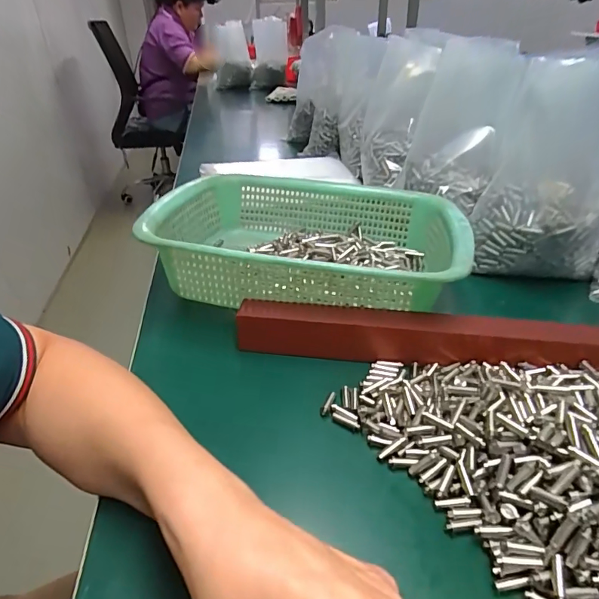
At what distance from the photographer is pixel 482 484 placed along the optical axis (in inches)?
10.28

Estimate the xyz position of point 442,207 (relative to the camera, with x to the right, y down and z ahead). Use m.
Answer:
(0.155, -0.100, 0.476)

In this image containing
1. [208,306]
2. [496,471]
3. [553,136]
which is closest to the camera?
[496,471]

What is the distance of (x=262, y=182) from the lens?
53.5cm

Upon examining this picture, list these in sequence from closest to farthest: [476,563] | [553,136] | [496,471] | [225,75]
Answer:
[476,563], [496,471], [553,136], [225,75]

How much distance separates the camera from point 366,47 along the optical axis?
0.730 meters

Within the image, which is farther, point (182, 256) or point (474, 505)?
point (182, 256)

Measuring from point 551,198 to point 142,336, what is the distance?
1.451 feet

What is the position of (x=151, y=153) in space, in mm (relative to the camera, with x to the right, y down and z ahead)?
(-868, -856, 2561)

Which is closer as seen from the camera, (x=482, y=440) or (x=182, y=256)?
(x=482, y=440)

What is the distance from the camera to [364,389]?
0.335 m

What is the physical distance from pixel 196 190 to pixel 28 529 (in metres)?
0.400

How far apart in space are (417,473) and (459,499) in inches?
1.07

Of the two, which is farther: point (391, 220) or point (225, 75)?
point (225, 75)

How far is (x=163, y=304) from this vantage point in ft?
1.322

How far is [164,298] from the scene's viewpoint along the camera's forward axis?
1.323 ft

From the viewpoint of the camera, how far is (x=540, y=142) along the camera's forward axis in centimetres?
49.8

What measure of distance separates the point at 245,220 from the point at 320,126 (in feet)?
1.290

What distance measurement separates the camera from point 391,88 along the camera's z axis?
69.7 centimetres

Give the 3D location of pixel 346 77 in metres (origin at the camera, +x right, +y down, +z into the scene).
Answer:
(0.092, -0.435, 0.854)

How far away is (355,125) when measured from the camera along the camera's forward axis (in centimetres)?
78.1

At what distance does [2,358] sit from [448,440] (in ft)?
0.907

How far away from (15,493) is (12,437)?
0.223 meters
